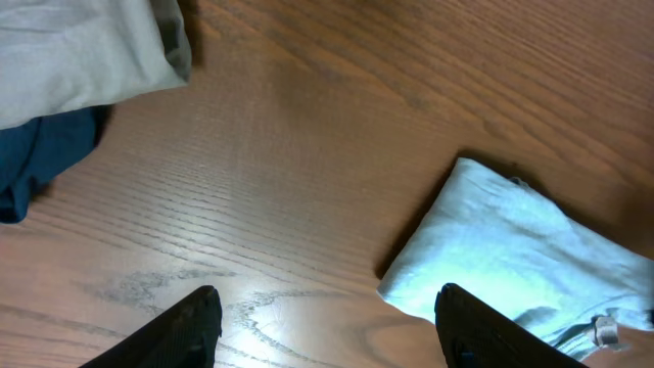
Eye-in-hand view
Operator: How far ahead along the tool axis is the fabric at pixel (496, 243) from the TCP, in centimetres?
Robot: 15 cm
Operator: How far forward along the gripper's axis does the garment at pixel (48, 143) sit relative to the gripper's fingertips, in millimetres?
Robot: 132 mm
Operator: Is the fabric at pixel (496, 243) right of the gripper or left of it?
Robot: right
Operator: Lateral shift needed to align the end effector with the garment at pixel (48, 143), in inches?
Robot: left by 7 in
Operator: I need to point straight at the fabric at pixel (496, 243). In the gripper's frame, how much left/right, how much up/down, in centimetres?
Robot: right by 14 cm, then down by 9 cm
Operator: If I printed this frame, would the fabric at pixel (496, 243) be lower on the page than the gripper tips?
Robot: no
